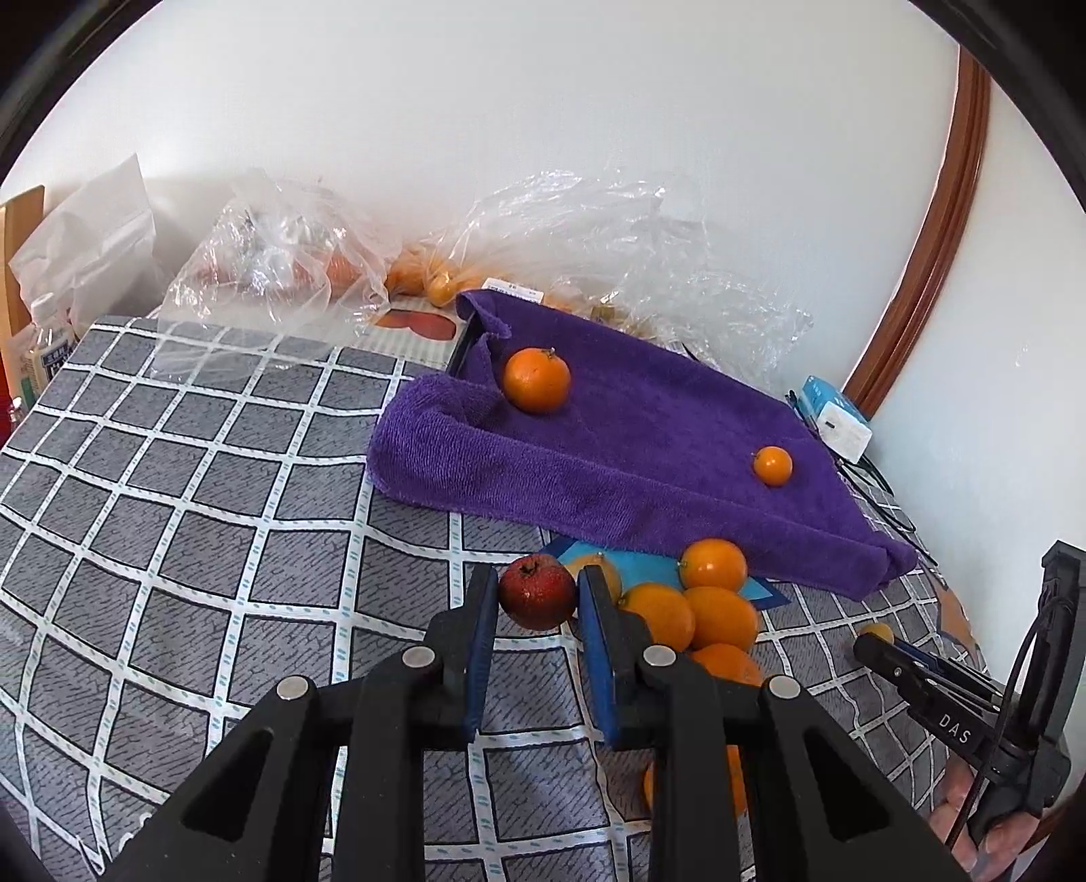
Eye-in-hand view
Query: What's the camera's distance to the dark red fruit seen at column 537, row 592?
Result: 10.9 centimetres
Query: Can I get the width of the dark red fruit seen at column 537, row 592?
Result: 2.1 centimetres
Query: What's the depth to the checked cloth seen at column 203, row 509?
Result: 13.3 centimetres
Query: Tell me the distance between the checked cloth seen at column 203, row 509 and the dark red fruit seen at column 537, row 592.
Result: 14.3 centimetres
